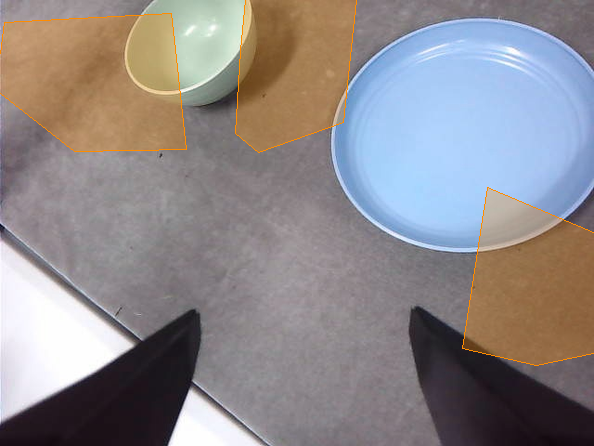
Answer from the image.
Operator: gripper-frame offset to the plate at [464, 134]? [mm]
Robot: 131 right, then 14 up, then 242 forward
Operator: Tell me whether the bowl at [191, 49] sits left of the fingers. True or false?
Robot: true
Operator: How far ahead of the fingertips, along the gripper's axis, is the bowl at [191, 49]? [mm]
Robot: 384
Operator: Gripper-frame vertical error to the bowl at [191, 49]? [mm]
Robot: 82 up
